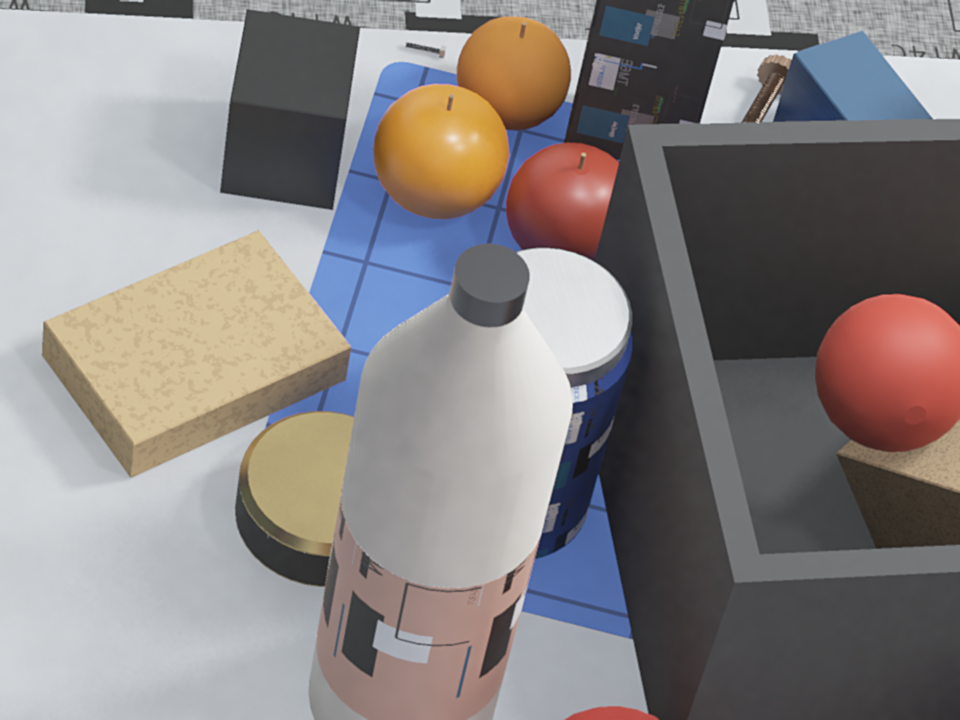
Where along the depth axis is the bottle seen at [441, 504], counting from the camera? 4.3 ft
Which is at a greater distance from the camera, the box seen at [289, 109] or the point at [833, 26]? The point at [833, 26]
Would the bolt seen at [770, 87] be more than 4 ft from the camera in this shot? (yes/no) Yes
Would the point at [182, 397] be more than 2 ft from the camera in this shot? (yes/no) Yes
how far away is the point at [708, 205] from the camera in this shot 5.1 ft
Give the depth of the point at [526, 50] relative to the camera. 5.6 ft
camera to the point at [747, 147] distance pls 5.0 ft
